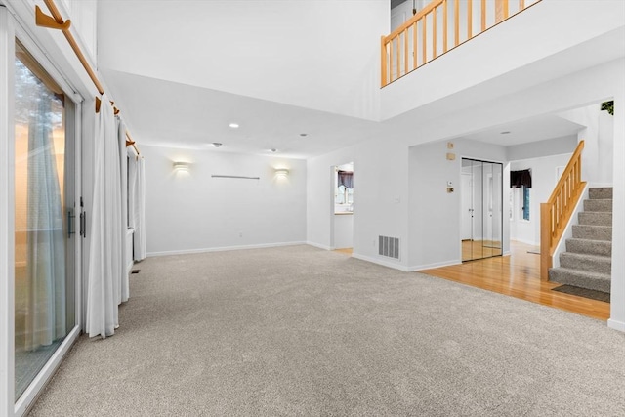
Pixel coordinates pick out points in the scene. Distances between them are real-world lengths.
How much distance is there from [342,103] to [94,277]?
11.6ft

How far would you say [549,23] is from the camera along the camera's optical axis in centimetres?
242

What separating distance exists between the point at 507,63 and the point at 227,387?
3.59 meters

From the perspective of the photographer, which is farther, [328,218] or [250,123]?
[328,218]

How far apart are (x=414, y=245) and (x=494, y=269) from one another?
1481mm

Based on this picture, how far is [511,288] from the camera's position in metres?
3.70

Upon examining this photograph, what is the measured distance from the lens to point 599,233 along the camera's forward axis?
4125 mm

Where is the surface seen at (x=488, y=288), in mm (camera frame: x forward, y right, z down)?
(3699, 2324, 1056)

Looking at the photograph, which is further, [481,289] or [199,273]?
[199,273]

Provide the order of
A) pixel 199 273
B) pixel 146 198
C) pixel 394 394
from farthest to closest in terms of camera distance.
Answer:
pixel 146 198 > pixel 199 273 > pixel 394 394

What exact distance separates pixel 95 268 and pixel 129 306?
0.98 meters

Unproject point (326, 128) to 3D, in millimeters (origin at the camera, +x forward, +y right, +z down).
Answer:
(4816, 243, -1375)

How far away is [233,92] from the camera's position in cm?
335

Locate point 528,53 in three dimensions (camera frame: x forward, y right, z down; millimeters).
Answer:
(2557, 1971, -1415)

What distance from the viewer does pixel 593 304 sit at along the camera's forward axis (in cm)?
310

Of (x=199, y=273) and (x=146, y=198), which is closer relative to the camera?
(x=199, y=273)

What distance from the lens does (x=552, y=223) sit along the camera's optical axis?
14.0 ft

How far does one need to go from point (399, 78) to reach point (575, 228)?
3.57 meters

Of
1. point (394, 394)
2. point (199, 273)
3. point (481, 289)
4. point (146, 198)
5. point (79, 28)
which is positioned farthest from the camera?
point (146, 198)

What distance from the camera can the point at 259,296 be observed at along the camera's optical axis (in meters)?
3.38

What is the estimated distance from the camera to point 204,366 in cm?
190

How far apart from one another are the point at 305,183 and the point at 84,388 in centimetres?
653

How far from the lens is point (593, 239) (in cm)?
416
